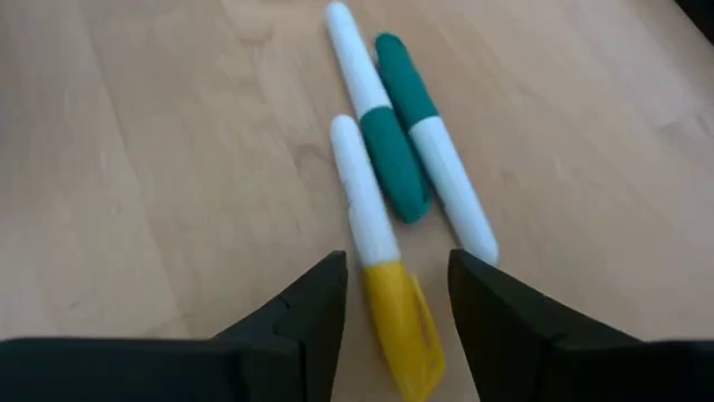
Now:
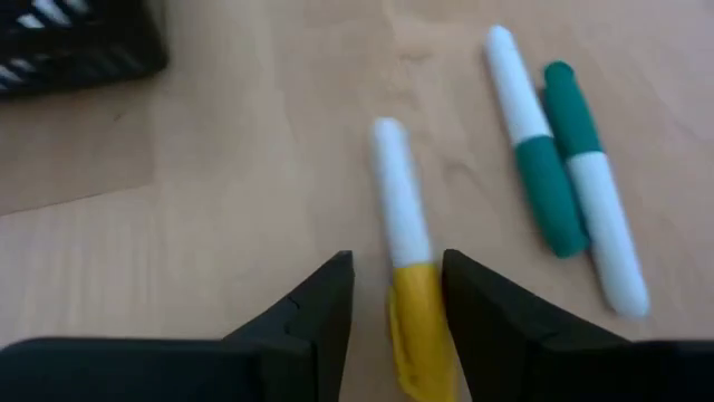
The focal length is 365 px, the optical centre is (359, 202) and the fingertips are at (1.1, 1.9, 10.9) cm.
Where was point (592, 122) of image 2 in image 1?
[425, 88]
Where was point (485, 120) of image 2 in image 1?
[333, 97]
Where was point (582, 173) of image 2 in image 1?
[424, 139]
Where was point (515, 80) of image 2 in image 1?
[356, 55]
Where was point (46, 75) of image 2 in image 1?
out of view
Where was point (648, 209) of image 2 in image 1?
[487, 164]
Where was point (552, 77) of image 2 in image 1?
[382, 49]
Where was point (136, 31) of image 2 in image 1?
out of view
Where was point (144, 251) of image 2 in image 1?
out of view
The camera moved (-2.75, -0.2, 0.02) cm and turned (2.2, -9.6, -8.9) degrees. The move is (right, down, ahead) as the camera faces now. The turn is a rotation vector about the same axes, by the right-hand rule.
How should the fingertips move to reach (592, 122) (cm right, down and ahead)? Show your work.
In image 1: (425, 88)
Lens distortion: small
Without the rotation = (425, 88) rotated by (-2.2, 9.6, 8.9) degrees = (506, 115)
Disparity in x = 506 - 592 = -86 px
Pixels from centre = 506 - 359 = 147 px
Depth = (focal length * move right - pixels from centre * move ahead) / disparity = (365 * (-2.75) - 147 * 0.02) / (-86) = (-1003.75 - 2.94) / (-86) = -1006.69 / (-86) = 11.7 cm
Right of the camera = (x - centre x) * depth / focal length = (592 - 359) * 11.7 / 365 = 7.5 cm
Down from the camera = (y - centre y) * depth / focal length = (122 - 202) * 11.7 / 365 = -2.6 cm
Offset = (right, down, depth) - fingertips = (7.5, -2.6, 11.7) - (1.1, 1.9, 10.9) = (6.4, -4.5, 0.8) cm
Between the fingers? no
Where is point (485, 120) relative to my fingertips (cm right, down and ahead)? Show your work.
In image 1: (333, 97)
Lens distortion: small
Without the rotation = (333, 97) rotated by (-2.2, 9.6, 8.9) degrees = (409, 113)
Disparity in x = 409 - 485 = -76 px
Pixels from centre = 409 - 359 = 50 px
Depth = (focal length * move right - pixels from centre * move ahead) / disparity = (365 * (-2.75) - 50 * 0.02) / (-76) = (-1003.75 - 1) / (-76) = -1004.75 / (-76) = 13.2 cm
Right of the camera = (x - centre x) * depth / focal length = (485 - 359) * 13.2 / 365 = 4.6 cm
Down from the camera = (y - centre y) * depth / focal length = (120 - 202) * 13.2 / 365 = -3.0 cm
Offset = (right, down, depth) - fingertips = (4.6, -3.0, 13.2) - (1.1, 1.9, 10.9) = (3.5, -4.9, 2.3) cm
Between the fingers? no
